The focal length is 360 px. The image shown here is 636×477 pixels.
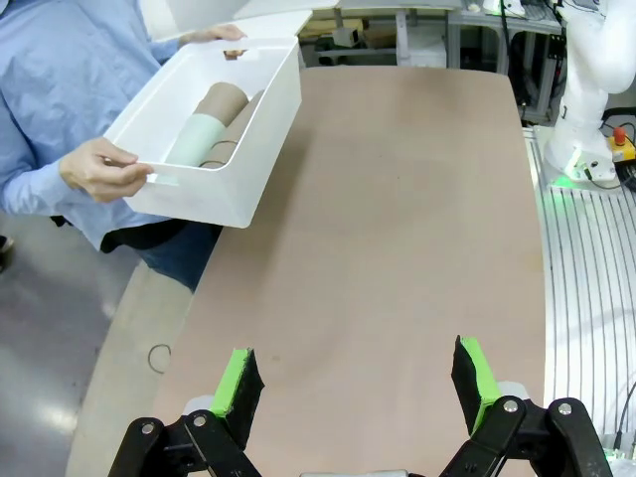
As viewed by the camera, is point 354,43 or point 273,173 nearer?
point 273,173

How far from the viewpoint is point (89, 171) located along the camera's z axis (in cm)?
39.4

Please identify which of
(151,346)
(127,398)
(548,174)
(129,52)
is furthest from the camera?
(151,346)

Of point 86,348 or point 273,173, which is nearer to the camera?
point 273,173

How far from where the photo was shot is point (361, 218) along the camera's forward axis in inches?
25.94

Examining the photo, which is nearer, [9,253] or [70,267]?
[70,267]

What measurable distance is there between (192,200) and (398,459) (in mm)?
456

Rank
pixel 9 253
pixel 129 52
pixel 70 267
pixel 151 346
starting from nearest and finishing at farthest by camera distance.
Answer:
pixel 129 52
pixel 151 346
pixel 70 267
pixel 9 253

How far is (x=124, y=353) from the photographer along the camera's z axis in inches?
64.58

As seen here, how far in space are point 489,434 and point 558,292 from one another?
0.723 m

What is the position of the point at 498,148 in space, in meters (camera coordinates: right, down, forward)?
(0.387, -0.207, 0.693)

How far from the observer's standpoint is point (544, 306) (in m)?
0.492

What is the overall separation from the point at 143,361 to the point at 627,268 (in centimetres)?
194.1

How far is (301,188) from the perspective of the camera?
0.729 meters

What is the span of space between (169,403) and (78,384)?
159.2 cm

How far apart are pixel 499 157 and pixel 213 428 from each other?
75.4 cm

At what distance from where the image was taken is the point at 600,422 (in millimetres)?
464

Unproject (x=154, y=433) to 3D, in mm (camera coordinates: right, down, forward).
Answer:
(-47, 54, 86)

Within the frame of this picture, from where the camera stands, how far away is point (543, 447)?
79 millimetres

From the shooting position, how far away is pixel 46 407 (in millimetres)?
1500

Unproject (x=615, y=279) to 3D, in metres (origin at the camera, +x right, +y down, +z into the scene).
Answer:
(0.662, 0.079, 0.607)

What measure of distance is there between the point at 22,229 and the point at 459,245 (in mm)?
3558

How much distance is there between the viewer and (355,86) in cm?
91.0
